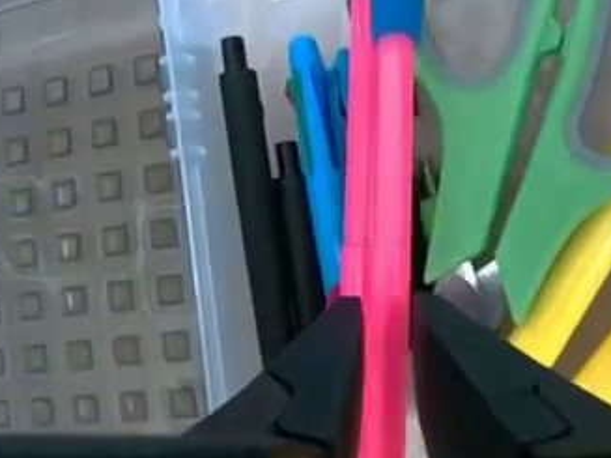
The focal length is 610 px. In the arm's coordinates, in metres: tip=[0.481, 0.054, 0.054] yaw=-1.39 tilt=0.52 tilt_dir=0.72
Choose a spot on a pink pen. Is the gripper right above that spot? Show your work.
Pink pen: at (387, 157)
Spot straight below the gripper: (391, 324)
Error right in the image: about 0.001 m
Error up in the image: about 0.028 m
Image right, in the arm's axes = (cos(yaw), sin(yaw)) = (cos(-1.39), sin(-1.39)) = (0.180, -0.984)
Image up, in the arm's axes = (-sin(yaw), cos(yaw)) = (0.984, 0.180)
Move = error right * image right + error up * image up = 0.001 * (0.180, -0.984) + 0.028 * (0.984, 0.180) = (0.028, 0.004) m
Goal = tip + move = (0.481, 0.054) + (0.028, 0.004) = (0.509, 0.058) m
Length of the move = sqrt(0.028^2 + 0.004^2) = 0.028 m
Lined up (within 0.02 m)? 0.028 >= 0.02, so no
